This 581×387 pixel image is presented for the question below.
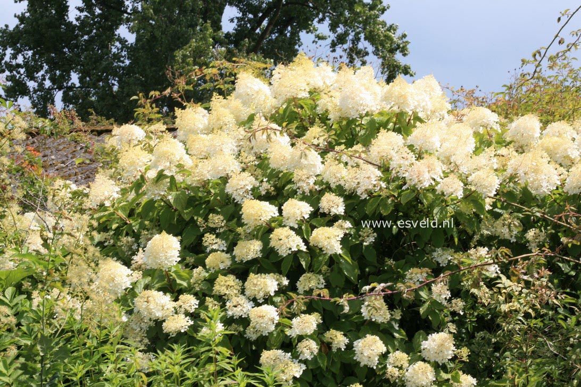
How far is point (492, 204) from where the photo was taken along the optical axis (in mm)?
3492

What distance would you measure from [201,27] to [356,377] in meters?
15.8

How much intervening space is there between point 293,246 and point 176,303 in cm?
72

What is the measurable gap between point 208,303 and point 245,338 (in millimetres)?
289

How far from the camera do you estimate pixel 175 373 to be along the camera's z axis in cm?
250

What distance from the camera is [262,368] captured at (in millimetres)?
2613

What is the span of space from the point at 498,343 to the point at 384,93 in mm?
1688

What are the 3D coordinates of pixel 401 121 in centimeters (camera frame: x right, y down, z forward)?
(73, -47, 371)

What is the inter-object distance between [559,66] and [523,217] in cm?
385

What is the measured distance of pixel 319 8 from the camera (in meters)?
19.6

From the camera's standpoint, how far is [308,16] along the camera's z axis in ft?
66.3

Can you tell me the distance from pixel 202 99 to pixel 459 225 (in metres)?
14.4

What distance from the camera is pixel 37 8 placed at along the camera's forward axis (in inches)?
750

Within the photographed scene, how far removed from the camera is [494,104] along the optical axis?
6.46 m

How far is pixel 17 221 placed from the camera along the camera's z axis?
406cm

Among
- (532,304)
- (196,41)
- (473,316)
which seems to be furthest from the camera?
(196,41)

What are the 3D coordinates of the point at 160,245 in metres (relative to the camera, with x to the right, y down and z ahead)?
(-0.72, 0.29, 3.12)

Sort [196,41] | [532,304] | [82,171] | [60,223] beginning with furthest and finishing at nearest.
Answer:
[196,41] > [82,171] > [60,223] > [532,304]

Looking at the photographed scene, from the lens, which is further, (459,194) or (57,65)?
(57,65)

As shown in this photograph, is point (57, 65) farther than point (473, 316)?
Yes

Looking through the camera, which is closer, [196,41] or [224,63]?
[224,63]

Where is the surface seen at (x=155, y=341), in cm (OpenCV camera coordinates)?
(-80, 87, 333)

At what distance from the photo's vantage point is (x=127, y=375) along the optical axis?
8.87 ft
